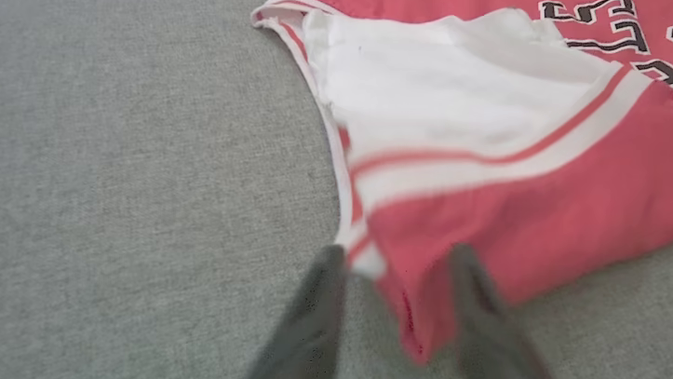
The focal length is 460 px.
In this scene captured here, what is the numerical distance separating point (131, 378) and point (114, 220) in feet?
0.17

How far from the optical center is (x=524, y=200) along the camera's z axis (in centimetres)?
13.4

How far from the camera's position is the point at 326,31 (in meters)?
0.21

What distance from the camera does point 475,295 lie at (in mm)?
87

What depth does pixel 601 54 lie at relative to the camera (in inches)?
8.57

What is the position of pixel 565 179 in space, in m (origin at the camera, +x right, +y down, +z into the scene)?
(0.077, -0.004, 0.146)

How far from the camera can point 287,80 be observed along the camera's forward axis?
7.81 inches

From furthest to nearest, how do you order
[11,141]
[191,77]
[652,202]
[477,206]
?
[191,77] → [11,141] → [652,202] → [477,206]

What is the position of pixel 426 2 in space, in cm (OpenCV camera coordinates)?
(4.8, -9.9, 24.1)

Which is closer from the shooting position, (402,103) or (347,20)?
(402,103)

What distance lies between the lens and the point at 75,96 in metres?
0.19

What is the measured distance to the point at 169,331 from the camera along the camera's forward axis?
0.13 metres

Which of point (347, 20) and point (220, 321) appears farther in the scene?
point (347, 20)

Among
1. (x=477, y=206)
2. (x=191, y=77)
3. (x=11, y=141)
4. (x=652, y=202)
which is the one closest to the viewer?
(x=477, y=206)

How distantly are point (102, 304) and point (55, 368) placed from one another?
0.02 m

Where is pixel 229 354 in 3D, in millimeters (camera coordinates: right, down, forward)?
(-29, 45, 126)

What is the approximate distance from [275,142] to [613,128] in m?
0.13

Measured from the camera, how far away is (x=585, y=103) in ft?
0.55

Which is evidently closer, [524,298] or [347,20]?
[524,298]

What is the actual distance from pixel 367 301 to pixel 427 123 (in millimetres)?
69

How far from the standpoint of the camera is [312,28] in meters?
0.21

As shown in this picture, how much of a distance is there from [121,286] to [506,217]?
4.51 inches

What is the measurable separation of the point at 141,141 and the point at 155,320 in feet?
0.23
